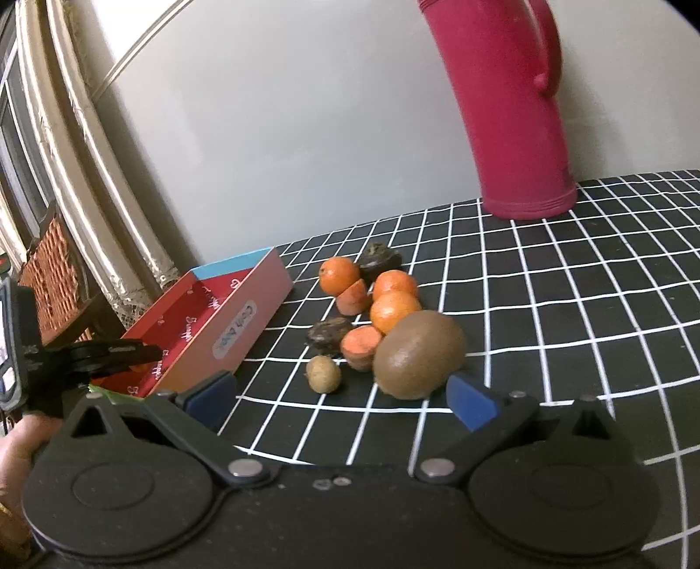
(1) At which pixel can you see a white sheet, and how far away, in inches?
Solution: Not found
(2) How far from the camera would you say the spot at pixel (555, 368) is? (in inches) Just the number.
Solution: 7
(3) Any pink thermos in view?
Solution: Yes
(4) Which of these is closer to the viewer: the table @ (569, 280) or the spot at pixel (474, 172)?
Solution: table @ (569, 280)
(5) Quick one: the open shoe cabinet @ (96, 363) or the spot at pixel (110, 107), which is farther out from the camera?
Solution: Open shoe cabinet not found
(6) What is the distance between the camera and the spot at pixel (421, 71)? (in inches) Just the number.
Solution: 14
